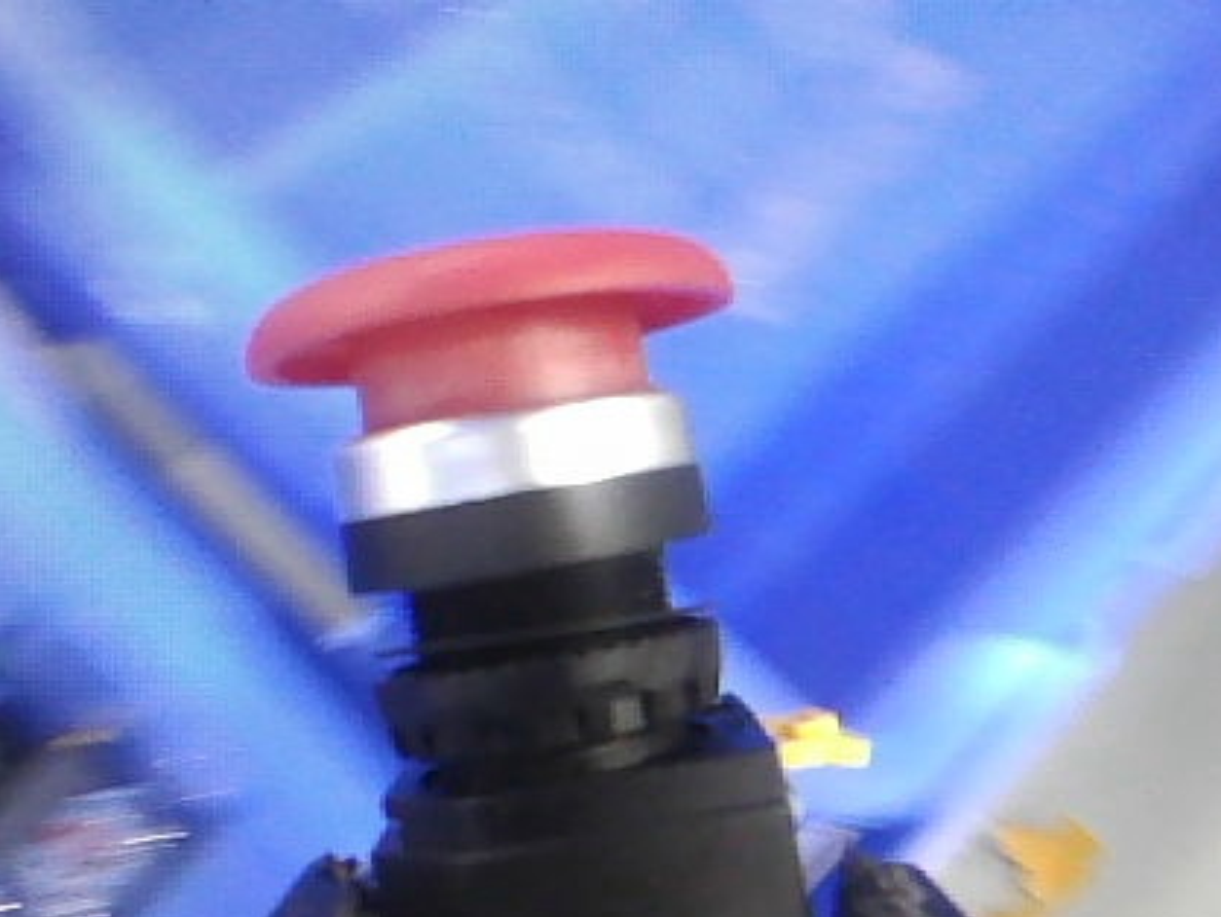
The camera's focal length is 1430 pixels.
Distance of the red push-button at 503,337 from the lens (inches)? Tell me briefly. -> The distance between the lens and the red push-button at 503,337 is 4.2 in.
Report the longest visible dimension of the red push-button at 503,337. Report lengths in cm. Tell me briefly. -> Tip to tip, the red push-button at 503,337 measures about 3.8 cm.
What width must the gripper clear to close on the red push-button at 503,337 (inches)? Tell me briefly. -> Edge to edge, the red push-button at 503,337 spans 0.5 in.
